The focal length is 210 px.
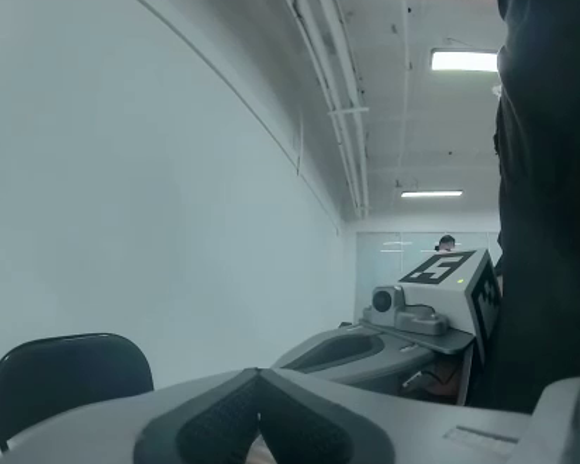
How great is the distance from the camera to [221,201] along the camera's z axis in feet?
3.17

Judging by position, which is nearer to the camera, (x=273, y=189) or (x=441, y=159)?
(x=273, y=189)

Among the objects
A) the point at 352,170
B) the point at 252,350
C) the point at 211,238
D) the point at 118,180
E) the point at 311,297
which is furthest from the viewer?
the point at 352,170

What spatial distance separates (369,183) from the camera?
4.87m

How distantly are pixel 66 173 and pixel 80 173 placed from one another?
0.04m

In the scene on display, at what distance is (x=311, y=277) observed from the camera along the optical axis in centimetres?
228.0

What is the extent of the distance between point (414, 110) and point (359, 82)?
98.1 cm

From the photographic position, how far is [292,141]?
1895 millimetres

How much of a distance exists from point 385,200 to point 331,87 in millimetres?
3716

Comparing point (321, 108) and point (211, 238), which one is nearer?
point (211, 238)

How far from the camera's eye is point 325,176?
3.10 meters

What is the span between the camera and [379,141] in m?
3.81

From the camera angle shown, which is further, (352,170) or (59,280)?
(352,170)

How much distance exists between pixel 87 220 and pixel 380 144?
440.3 centimetres

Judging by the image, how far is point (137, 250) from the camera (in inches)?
21.70

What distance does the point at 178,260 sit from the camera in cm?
69.8

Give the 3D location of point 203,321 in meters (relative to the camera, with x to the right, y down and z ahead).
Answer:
(-0.353, 0.365, 0.777)

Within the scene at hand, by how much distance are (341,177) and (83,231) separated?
397.1 centimetres

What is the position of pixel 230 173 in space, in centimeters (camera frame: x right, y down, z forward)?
(-29.2, -29.9, 104.3)

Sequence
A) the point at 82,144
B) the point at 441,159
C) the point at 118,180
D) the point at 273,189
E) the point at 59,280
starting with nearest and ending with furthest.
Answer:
the point at 59,280, the point at 82,144, the point at 118,180, the point at 273,189, the point at 441,159

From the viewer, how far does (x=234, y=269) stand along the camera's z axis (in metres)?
1.02

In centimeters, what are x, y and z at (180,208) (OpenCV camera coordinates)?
(-40.1, -9.6, 73.5)

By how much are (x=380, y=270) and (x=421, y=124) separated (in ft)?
10.12
